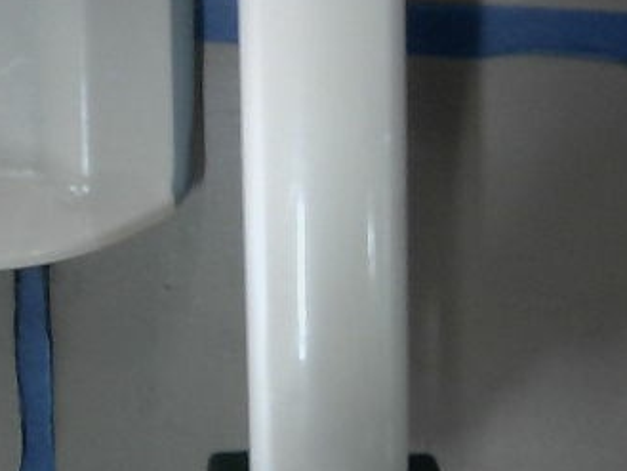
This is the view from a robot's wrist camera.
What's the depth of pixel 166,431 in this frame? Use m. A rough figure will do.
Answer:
0.20 m
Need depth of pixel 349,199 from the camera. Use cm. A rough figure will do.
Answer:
13 cm
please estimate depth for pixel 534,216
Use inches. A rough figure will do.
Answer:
7 in
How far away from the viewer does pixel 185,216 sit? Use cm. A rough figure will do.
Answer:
18 cm
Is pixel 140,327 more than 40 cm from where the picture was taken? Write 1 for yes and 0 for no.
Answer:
0
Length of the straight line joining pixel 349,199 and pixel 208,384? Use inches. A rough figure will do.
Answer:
3 in
